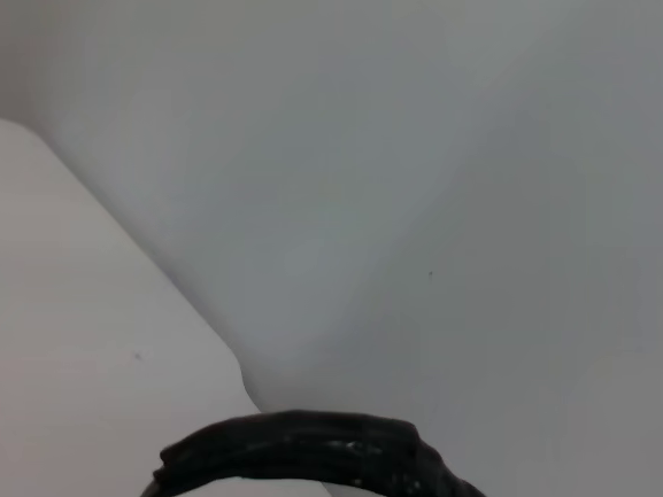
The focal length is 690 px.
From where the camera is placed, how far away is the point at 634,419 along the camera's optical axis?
1.333 feet

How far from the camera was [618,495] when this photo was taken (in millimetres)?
407

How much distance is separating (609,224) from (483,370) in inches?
4.85

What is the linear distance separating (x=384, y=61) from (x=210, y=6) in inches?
8.63

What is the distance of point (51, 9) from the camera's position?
2.736 ft

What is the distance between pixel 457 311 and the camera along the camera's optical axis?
0.479 m

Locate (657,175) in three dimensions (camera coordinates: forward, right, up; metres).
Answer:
(0.411, 0.191, 0.043)

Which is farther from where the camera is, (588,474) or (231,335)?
(231,335)

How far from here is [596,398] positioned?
420mm

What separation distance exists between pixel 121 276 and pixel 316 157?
201 millimetres

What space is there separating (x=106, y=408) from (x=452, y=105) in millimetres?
310

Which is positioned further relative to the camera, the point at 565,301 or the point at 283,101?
the point at 283,101

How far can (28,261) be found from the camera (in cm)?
54.6

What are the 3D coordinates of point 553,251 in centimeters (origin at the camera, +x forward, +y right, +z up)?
(44.4, 14.0, -0.2)

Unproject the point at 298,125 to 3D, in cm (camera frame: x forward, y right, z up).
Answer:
(58.3, -2.8, 10.4)

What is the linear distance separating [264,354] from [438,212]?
192 mm

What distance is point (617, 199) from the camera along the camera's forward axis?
0.424m

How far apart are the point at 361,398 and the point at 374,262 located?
102 mm

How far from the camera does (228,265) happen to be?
0.616 metres

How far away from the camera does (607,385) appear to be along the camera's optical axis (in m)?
0.417
